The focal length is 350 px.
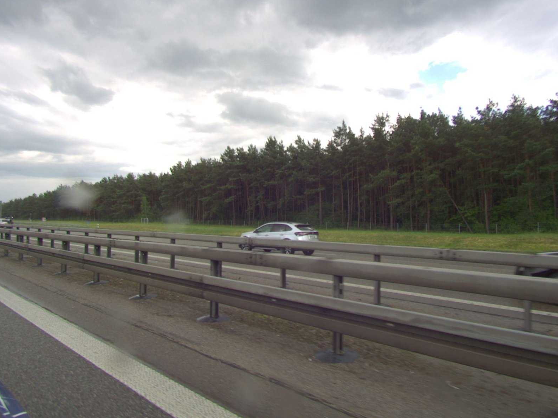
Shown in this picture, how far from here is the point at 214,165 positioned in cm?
7940

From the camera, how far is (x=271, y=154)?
59852 millimetres

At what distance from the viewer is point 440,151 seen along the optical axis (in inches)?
1835

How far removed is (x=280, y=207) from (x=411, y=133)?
2250 cm

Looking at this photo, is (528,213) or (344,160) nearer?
(528,213)

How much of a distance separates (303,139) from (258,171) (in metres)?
9.22

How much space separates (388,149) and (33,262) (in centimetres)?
4274

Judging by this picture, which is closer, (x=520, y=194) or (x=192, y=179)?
(x=520, y=194)

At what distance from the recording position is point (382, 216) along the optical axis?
5343cm

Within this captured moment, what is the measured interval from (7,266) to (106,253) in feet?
14.3

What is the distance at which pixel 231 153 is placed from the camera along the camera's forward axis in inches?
2749

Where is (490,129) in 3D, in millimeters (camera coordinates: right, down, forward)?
(22848, -8339, 38702)

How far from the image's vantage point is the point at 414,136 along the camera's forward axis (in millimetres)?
43362

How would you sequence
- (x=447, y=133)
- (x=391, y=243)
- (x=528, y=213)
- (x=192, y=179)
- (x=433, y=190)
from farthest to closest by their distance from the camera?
(x=192, y=179) > (x=433, y=190) > (x=447, y=133) > (x=528, y=213) > (x=391, y=243)

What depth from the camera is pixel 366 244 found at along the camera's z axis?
5.80 metres

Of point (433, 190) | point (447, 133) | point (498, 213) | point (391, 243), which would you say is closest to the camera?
point (391, 243)

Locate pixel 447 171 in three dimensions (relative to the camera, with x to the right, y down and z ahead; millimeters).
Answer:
(22681, -4967, 48140)

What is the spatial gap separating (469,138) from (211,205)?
4891 cm

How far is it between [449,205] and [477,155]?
6.91 meters

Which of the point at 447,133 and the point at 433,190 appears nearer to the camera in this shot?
the point at 447,133

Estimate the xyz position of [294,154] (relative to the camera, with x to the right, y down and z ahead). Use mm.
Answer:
(2598, -8727, 58392)

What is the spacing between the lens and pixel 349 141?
171 ft

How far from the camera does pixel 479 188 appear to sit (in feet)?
131
